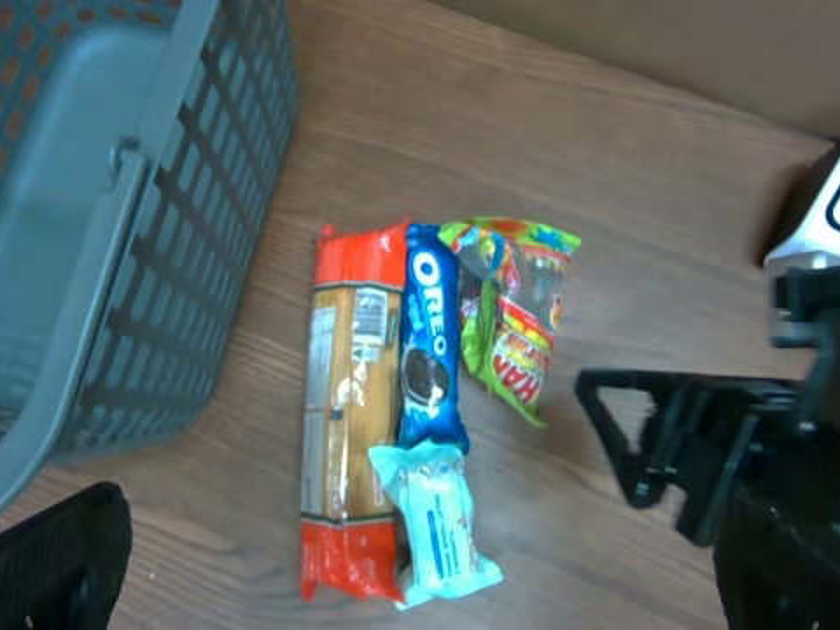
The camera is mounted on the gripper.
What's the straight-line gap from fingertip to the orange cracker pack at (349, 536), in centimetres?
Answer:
34.0 cm
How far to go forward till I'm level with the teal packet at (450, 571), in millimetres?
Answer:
220 mm
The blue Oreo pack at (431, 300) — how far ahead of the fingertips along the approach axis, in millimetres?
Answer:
354 mm
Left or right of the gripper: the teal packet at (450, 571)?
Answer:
Right
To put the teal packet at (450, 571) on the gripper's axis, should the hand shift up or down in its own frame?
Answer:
Down
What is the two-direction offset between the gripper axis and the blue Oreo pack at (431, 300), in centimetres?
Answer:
Right 1.3 cm / down 12.1 cm
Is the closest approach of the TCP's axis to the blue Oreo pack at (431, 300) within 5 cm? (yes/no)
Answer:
No
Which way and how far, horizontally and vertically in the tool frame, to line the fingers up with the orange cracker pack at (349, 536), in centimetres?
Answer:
Left 4.7 cm / down 25.0 cm
